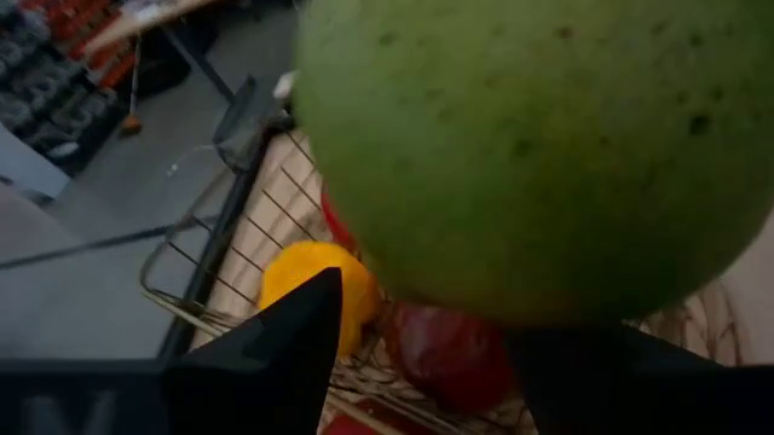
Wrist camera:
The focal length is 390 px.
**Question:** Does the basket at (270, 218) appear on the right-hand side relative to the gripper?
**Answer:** no

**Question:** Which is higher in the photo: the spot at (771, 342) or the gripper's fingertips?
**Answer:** the gripper's fingertips

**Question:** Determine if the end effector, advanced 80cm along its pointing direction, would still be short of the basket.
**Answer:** no

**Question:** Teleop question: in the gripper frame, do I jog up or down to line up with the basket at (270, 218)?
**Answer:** down

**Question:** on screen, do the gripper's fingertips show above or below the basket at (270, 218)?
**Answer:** below

